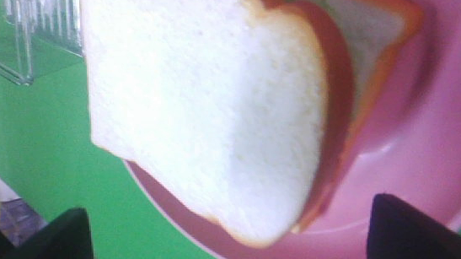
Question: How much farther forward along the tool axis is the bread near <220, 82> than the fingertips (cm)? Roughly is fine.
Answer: ~4 cm

